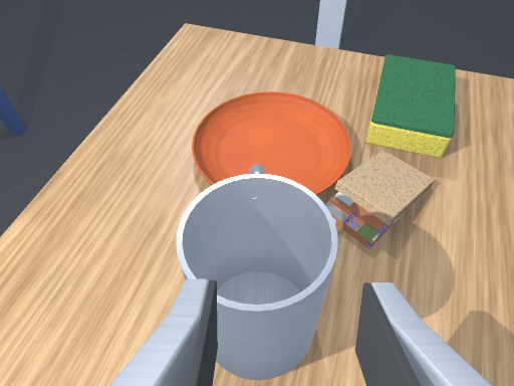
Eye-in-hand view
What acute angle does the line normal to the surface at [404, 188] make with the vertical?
12 deg.
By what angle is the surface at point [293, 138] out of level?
0 deg.
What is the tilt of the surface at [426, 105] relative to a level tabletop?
0 deg.
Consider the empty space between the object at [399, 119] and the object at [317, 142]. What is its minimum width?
2.1 centimeters.
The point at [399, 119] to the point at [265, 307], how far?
25.9 centimeters.
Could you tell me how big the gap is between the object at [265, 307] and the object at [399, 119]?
14.7 centimeters.
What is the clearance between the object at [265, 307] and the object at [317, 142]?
3.0 centimeters.
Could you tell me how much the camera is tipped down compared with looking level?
51 deg.
